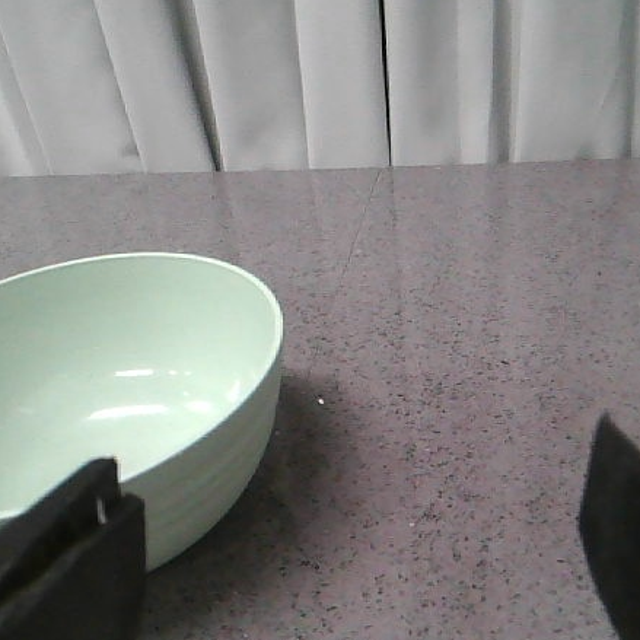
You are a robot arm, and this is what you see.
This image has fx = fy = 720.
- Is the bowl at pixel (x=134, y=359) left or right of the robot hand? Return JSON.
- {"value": "left"}
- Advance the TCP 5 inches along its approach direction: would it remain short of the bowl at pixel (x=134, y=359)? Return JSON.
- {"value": true}
